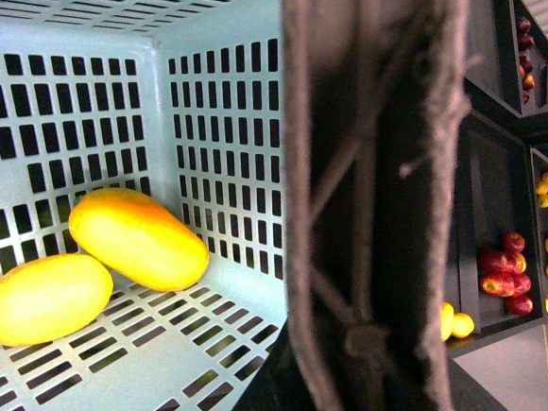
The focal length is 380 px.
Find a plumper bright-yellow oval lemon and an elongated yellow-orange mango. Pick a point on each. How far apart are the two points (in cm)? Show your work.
Plumper bright-yellow oval lemon: at (50, 299), depth ≈ 24.4 cm
Elongated yellow-orange mango: at (138, 237), depth ≈ 27.6 cm
Offset in the image plane ≈ 5.7 cm
Depth offset = 27.6 − 24.4 = 3.2 cm
Distance = √(offset in the image plane² + depth offset²) = √(5.7² + 3.2²) = 6.5 cm
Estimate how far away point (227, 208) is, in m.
0.305
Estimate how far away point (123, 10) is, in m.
0.231
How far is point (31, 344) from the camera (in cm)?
24.7
